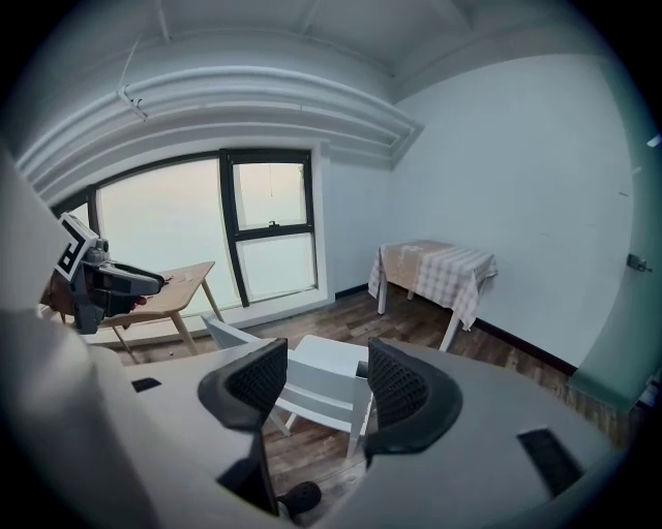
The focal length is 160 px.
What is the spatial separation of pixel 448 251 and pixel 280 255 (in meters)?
1.632

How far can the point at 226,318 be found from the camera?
1405 millimetres

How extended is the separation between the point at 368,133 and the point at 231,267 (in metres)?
2.137

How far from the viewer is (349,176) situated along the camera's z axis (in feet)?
5.130

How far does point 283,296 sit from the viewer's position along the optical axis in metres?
1.856

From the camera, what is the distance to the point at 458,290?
79.3 cm

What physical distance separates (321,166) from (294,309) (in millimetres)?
1478

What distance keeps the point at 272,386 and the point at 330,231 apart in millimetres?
1566

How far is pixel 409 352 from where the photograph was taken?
0.218ft

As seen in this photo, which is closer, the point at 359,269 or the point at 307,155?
the point at 307,155

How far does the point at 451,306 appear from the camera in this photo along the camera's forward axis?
2.811ft

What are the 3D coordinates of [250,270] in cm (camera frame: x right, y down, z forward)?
(-87.4, 7.4, 161.7)

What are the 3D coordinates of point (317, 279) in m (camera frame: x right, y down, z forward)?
(-0.171, 0.206, 1.990)

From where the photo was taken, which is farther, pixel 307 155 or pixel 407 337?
pixel 307 155

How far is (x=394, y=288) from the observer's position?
2070mm

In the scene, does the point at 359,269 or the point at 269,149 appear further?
the point at 359,269

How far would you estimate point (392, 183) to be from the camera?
1.830m

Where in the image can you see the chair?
(310, 383)
